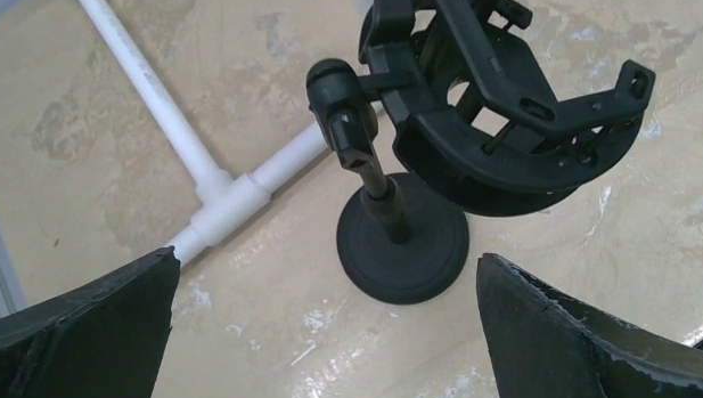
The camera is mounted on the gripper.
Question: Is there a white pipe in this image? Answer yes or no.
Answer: yes

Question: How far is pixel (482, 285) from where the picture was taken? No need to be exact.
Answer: 6 in

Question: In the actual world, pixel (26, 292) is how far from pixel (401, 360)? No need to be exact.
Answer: 15 in

